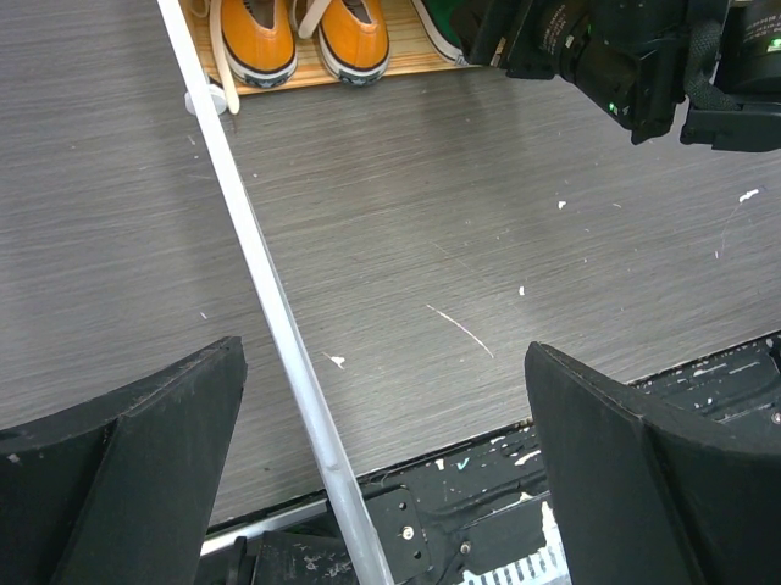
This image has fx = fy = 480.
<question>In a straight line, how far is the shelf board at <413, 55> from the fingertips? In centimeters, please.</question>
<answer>42.6</answer>
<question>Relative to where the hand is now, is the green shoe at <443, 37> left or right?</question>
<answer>right</answer>
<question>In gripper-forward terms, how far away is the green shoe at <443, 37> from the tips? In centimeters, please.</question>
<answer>41.1</answer>
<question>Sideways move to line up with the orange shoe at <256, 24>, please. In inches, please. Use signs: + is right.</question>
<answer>-4.3</answer>
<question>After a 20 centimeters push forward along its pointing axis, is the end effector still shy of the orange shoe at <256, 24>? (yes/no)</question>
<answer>Yes.</answer>
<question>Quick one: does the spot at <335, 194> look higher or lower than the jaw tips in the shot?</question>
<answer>Higher.</answer>
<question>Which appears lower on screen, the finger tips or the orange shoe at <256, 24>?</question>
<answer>The finger tips.</answer>
